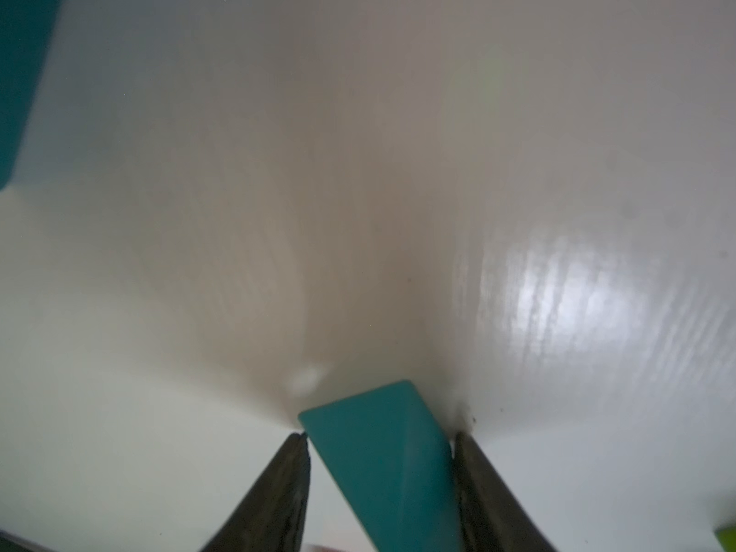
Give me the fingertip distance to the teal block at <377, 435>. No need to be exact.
My estimate: 2 centimetres.
